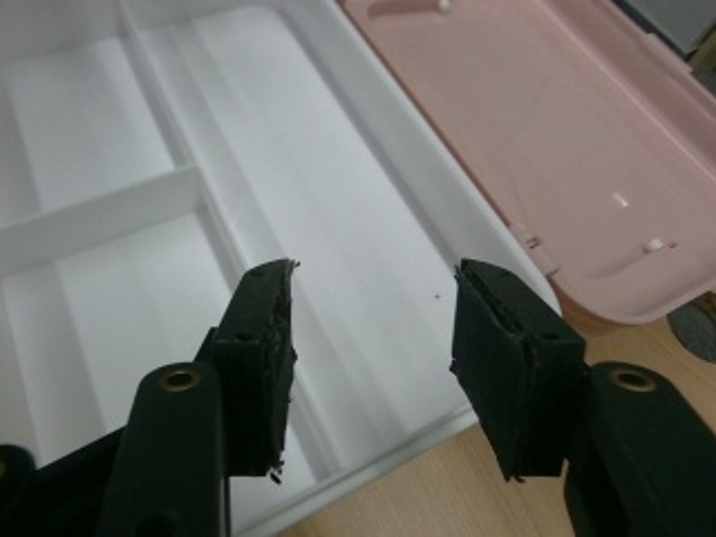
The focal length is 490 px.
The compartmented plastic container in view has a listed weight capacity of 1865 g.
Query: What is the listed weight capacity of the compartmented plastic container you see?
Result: Its listed weight capacity is 1865 g.
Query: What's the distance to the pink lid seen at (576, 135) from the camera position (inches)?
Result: 9.5 in.
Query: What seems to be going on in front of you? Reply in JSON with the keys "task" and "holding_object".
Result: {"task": "positioning the open gripper over an empty divided container", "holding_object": false}
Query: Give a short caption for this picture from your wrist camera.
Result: Open gripper above an empty white organizer
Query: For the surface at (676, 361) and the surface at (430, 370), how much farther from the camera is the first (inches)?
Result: 5.1 in.
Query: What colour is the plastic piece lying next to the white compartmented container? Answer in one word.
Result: Pink
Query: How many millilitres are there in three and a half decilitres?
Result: 350 millilitres
